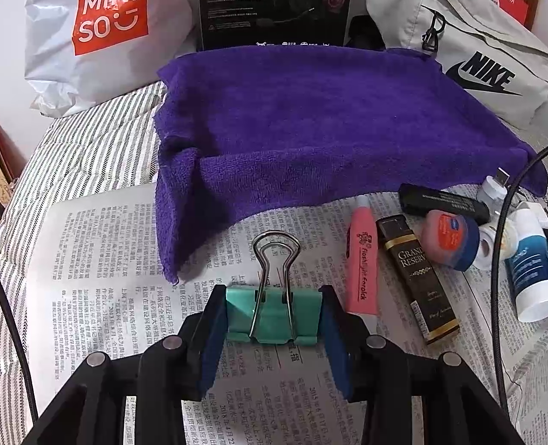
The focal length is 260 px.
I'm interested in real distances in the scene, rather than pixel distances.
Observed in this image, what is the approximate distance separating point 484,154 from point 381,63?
0.197 m

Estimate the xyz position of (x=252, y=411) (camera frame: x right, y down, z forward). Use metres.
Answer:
(-0.009, 0.082, 0.092)

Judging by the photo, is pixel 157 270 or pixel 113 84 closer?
pixel 157 270

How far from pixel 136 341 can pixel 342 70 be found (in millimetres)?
332

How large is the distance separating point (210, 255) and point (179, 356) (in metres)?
0.073

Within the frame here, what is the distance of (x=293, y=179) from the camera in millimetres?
141

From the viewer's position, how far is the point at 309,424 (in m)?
0.088

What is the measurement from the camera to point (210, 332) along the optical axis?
0.274 ft

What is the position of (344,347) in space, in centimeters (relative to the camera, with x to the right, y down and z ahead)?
(2.2, 3.9, 7.4)

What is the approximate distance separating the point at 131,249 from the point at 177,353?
0.088 meters

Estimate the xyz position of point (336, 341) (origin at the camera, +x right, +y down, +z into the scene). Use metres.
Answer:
(0.021, 0.041, 0.082)

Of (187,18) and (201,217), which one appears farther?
(187,18)

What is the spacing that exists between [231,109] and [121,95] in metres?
0.174

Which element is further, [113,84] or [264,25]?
[264,25]

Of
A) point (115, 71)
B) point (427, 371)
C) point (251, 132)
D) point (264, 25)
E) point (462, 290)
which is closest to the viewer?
point (427, 371)

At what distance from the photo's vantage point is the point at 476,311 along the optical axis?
0.380ft

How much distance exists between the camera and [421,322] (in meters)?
0.110

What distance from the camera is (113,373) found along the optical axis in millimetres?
60

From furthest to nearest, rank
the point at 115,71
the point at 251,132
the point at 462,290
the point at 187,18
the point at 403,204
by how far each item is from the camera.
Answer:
the point at 187,18 → the point at 115,71 → the point at 251,132 → the point at 403,204 → the point at 462,290

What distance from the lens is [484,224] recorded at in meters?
0.143

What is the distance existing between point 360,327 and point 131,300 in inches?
4.36

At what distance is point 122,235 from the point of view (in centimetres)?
14.1

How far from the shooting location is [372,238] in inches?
5.25
